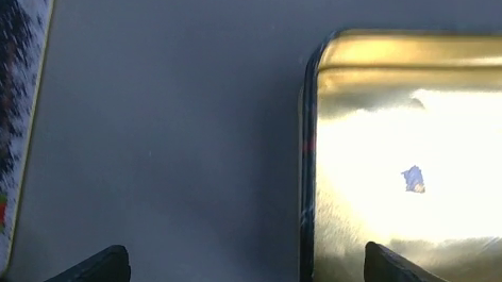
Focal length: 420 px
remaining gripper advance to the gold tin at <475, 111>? 6 cm
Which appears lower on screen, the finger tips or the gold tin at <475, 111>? The finger tips
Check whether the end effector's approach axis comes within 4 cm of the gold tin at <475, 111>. No
